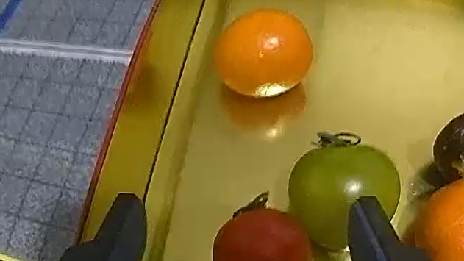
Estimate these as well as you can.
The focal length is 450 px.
### To slide the tangerine seen at <265, 48> toward the green tomato seen at <343, 170>, which way do I push it, left or right, from the camera's view?
right

### Excluding the object nearer the left edge of the view, which one remains, the red tomato seen at <261, 250> or the green tomato seen at <343, 170>?
the green tomato

